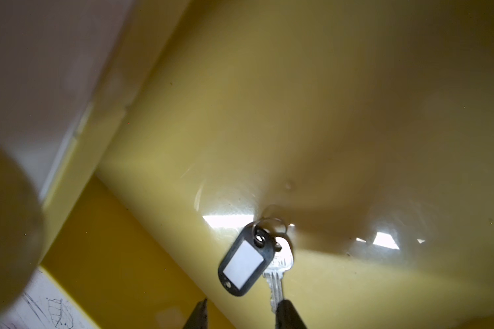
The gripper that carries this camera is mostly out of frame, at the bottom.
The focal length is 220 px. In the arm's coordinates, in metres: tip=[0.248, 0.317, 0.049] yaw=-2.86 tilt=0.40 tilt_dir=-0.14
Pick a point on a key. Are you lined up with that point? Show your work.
Key: pixel (280, 264)
Spot straight below the gripper: (266, 268)
Gap right in the image ≈ 0.006 m
Gap up in the image ≈ 0.000 m
Image right, in the arm's axes = (cos(yaw), sin(yaw)) = (cos(-2.86), sin(-2.86)) = (-0.961, -0.278)
Image up, in the arm's axes = (-sin(yaw), cos(yaw)) = (0.278, -0.961)
Move = gap right · image right + gap up · image up = 0.006 · (-0.961, -0.278) + 0.000 · (0.278, -0.961) = (-0.006, -0.002) m
Target = tip + move = (0.248, 0.317) + (-0.006, -0.002) = (0.242, 0.315) m
Distance to move = √((-0.006)² + (-0.002)²) = 0.006 m
Lined up (within 0.02 m)? 0.006 < 0.02, so yes
